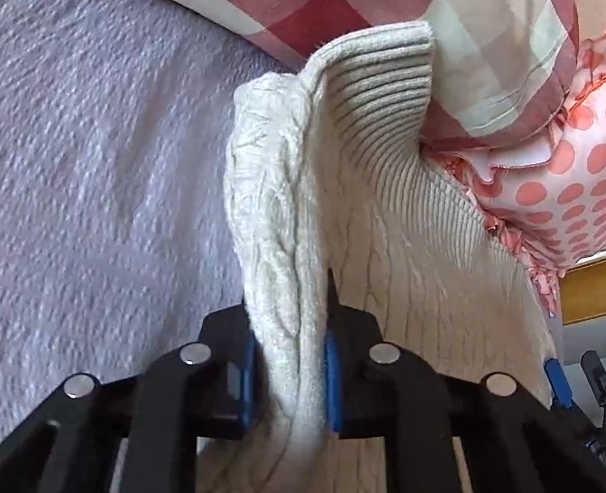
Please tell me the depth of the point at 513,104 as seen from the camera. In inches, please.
Approx. 6.7 inches

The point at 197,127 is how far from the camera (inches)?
Approx. 5.1 inches

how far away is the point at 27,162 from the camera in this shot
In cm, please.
Approx. 8.2 centimeters

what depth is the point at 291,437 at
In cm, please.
Approx. 8.5 centimeters

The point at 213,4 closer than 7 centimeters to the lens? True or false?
False

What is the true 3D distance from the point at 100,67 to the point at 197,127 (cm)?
Approx. 4.2 centimeters

